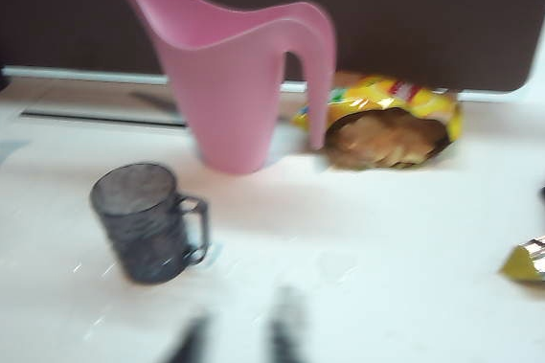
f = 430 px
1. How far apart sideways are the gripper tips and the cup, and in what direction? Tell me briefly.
About 125 mm to the left.
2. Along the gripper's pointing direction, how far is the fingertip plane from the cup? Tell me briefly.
About 257 mm.
